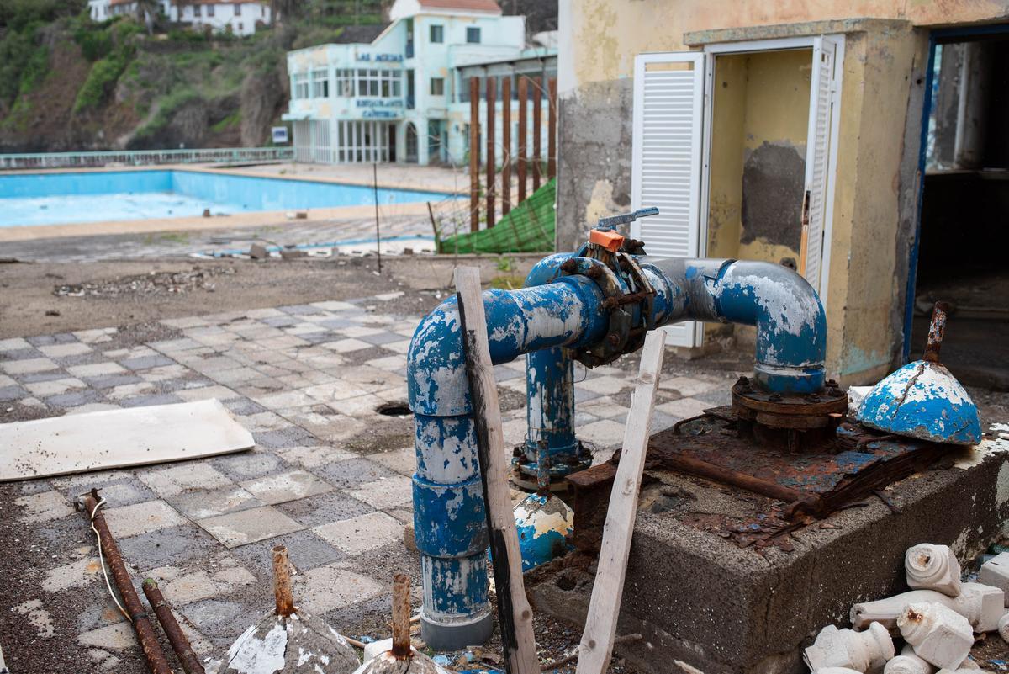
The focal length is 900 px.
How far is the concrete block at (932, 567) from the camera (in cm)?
332.6
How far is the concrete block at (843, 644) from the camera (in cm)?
304.9
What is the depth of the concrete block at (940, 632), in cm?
304.9
